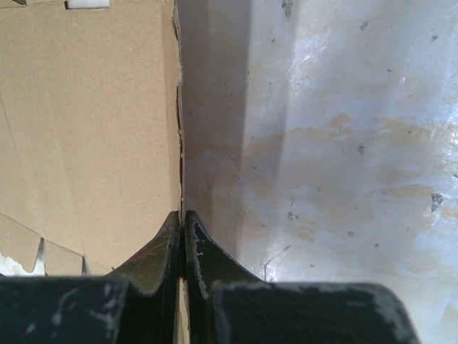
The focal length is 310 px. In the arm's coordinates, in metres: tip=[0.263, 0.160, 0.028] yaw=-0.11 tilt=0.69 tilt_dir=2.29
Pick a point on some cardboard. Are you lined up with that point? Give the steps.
Cardboard: pixel (46, 80)
Spot straight below the gripper: (201, 202)
Gap right in the picture ≈ -0.104 m
Gap up in the picture ≈ 0.054 m
Picture right, in the arm's axes = (cos(yaw), sin(yaw)) = (cos(-0.11), sin(-0.11)) = (0.994, -0.110)
Picture up, in the arm's axes = (-sin(yaw), cos(yaw)) = (0.110, 0.994)
Move = gap right × picture right + gap up × picture up = -0.104 × (0.994, -0.110) + 0.054 × (0.110, 0.994) = (-0.097, 0.065) m
New position = tip + move = (0.263, 0.160) + (-0.097, 0.065) = (0.166, 0.225) m
Distance to move = √((-0.097)² + 0.065²) = 0.117 m
Lined up (within 0.02 m)? 0.117 ≥ 0.02, so no
